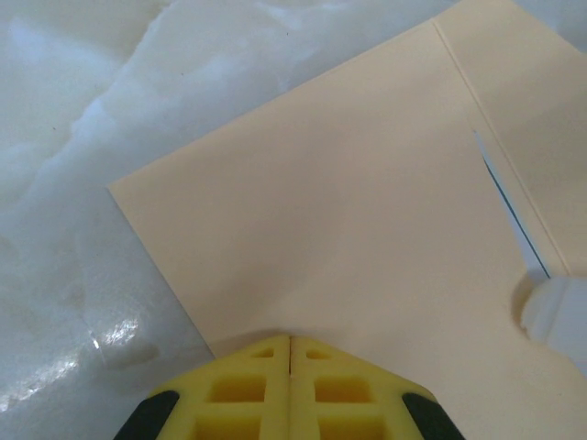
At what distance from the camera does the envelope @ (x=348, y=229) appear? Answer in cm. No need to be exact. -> About 10 cm.
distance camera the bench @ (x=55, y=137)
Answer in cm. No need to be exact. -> About 9 cm.
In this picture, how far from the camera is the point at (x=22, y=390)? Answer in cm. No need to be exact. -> About 8 cm.
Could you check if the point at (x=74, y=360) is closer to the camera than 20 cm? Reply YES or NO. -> YES.
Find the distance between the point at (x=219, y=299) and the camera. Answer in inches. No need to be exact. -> About 4 in.
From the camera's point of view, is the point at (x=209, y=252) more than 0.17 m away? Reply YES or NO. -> NO.
